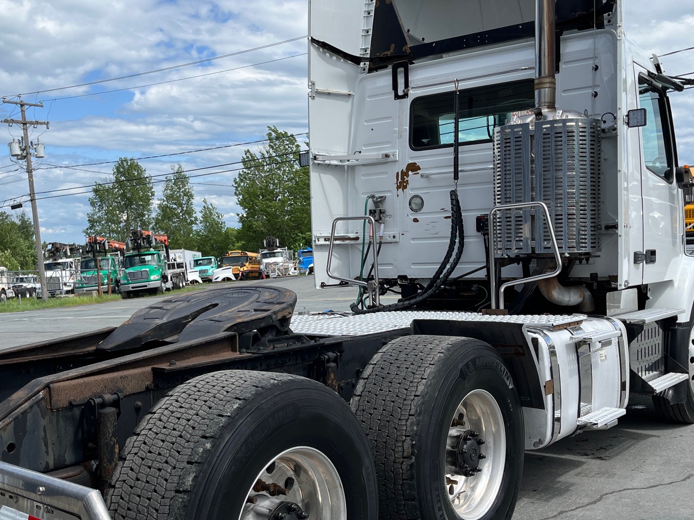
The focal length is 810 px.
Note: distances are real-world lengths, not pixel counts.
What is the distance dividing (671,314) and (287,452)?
14.2ft

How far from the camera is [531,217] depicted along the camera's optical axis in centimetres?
546

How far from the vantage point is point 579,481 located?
5.03 meters

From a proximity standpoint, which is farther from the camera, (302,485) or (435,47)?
(435,47)

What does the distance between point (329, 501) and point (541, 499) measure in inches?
84.4

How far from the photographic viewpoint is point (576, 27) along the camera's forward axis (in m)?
5.82

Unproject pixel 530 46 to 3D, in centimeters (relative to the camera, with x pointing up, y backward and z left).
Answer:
(157, -609, -135)

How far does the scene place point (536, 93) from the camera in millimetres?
5566

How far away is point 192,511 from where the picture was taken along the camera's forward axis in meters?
2.33

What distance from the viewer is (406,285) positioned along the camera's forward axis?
21.4 feet

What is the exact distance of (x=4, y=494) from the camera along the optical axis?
2341 mm

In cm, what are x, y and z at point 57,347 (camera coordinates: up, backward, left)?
(-44, -403, 147)

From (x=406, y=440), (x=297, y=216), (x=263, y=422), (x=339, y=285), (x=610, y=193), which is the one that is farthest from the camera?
(x=297, y=216)

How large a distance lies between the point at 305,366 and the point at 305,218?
61.7 meters

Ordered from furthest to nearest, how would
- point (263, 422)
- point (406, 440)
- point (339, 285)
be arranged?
point (339, 285)
point (406, 440)
point (263, 422)

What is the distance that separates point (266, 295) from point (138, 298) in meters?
40.5

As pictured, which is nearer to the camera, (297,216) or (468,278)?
(468,278)

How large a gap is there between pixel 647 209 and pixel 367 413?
347 centimetres

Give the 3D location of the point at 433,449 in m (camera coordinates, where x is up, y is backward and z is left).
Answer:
(-0.81, -3.43, -0.37)

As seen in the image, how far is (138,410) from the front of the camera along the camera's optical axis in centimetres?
307

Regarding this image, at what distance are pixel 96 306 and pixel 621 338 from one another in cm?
3302

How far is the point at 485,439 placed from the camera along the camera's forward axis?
157 inches

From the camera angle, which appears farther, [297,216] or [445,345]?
[297,216]
